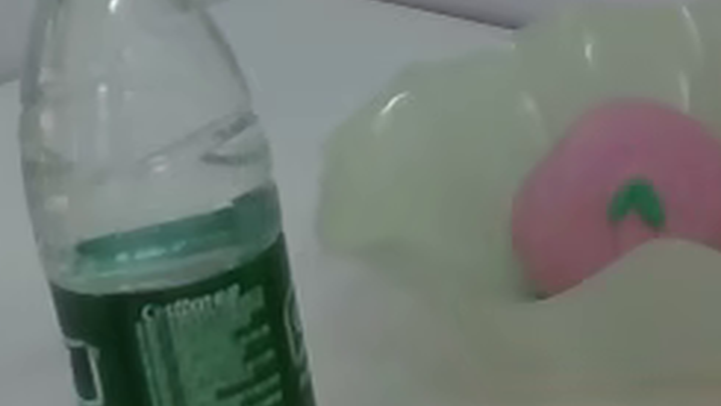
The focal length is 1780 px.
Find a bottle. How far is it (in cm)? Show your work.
Pixel: (151, 192)
Edges: (37, 235), (274, 187)
Size in the image = sqrt((274 - 37)^2 + (235 - 187)^2) = 242 px
Physical size: about 6.0 cm
Depth = focal length * physical size / size in the image = 1780 * 6.0 / 242 = 44.1 cm
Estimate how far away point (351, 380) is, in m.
0.534
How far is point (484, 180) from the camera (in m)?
0.572
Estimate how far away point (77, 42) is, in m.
0.413
